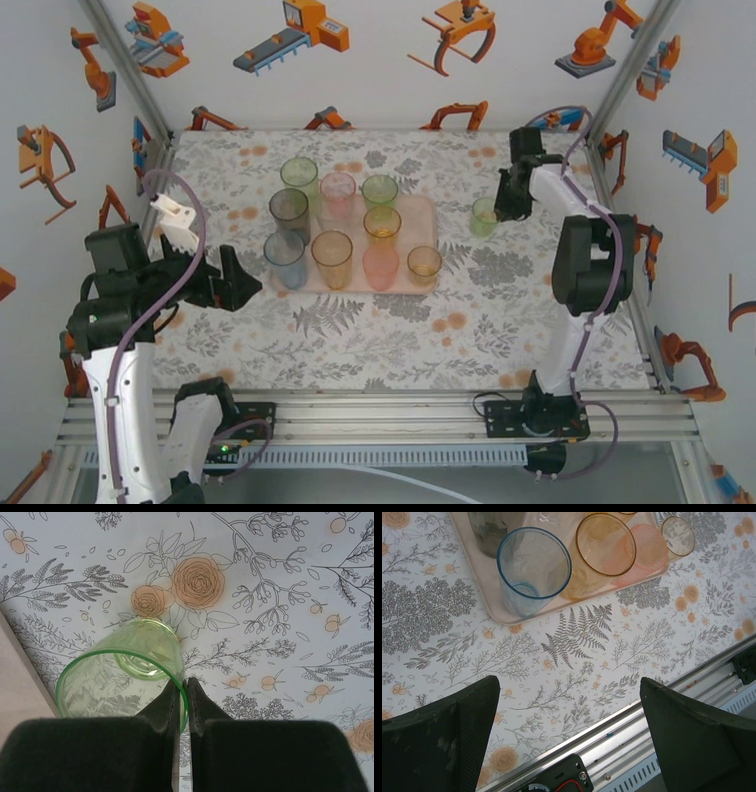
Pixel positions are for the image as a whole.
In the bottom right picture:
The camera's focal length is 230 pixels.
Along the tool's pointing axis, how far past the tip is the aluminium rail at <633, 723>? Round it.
9 centimeters
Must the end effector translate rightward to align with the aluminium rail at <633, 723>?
Yes
